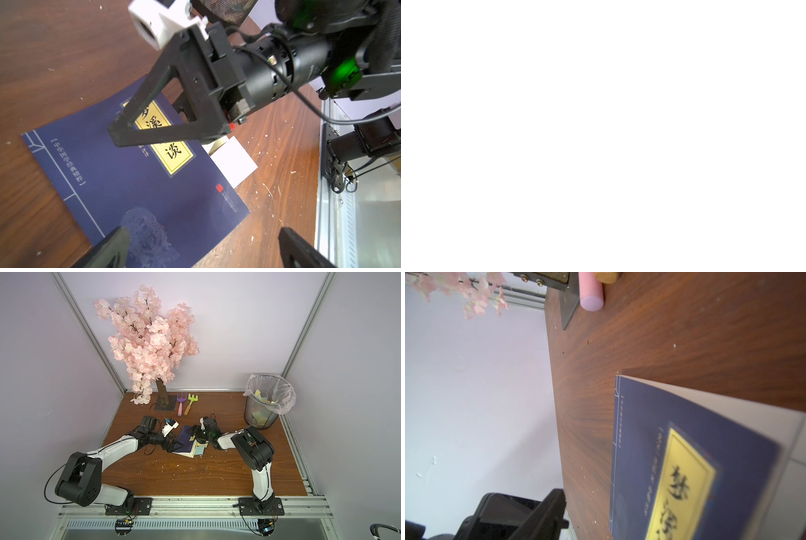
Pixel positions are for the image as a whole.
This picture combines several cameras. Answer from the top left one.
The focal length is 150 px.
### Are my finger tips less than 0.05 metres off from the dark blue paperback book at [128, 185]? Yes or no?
No

